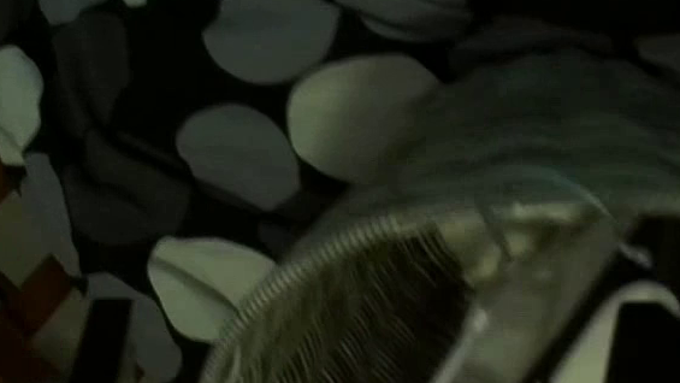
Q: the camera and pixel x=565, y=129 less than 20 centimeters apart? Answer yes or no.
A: No
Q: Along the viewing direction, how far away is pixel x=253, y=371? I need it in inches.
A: 14.8 inches
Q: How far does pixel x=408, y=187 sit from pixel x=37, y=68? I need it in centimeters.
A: 52.0 centimeters
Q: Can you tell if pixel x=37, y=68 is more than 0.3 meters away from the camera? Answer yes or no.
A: Yes
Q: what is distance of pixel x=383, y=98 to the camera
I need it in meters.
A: 0.588 meters
